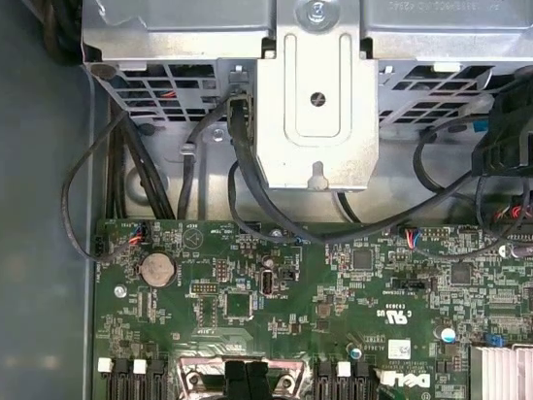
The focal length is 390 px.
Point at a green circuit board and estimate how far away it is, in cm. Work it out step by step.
Pixel: (201, 294)
Endpoints: (94, 319), (508, 346)
Size in pixels = √((508 − 94)² + (346 − 319)²) = 415 px
Physical size ≈ 24.7 cm
Depth = focal length × physical size ÷ size in pixels = 390 × 24.7 ÷ 415 = 23.2 cm
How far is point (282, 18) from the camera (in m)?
0.15
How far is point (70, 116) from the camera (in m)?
0.20
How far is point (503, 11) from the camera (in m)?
0.15
